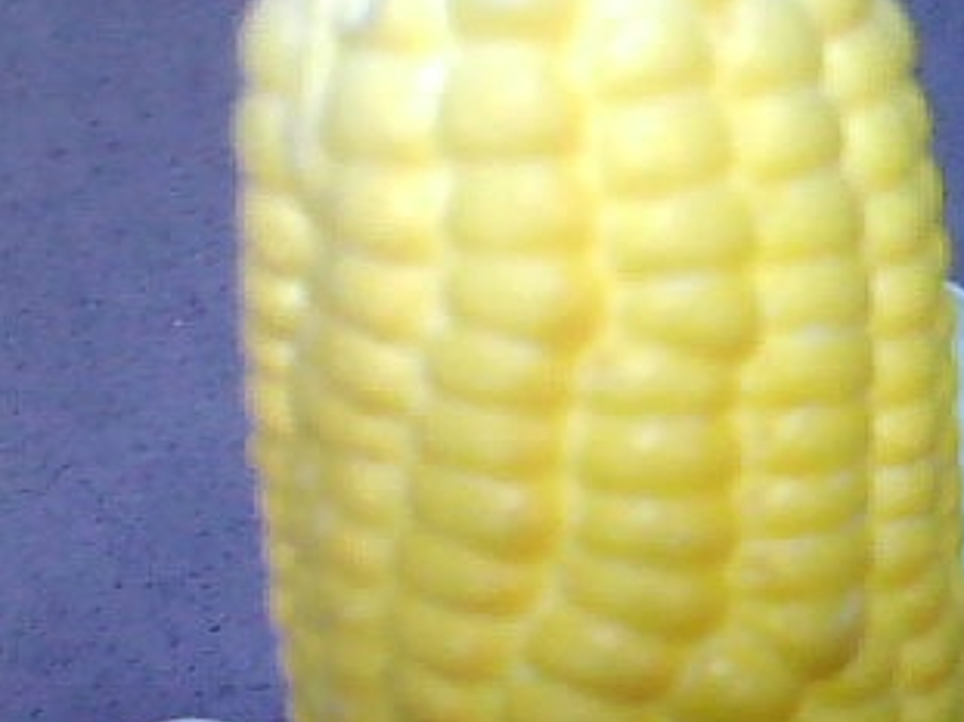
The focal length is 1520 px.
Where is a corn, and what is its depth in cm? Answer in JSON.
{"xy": [599, 330], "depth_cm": 7.9}
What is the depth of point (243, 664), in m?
0.509
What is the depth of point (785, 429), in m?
0.083
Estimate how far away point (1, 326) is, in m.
0.593
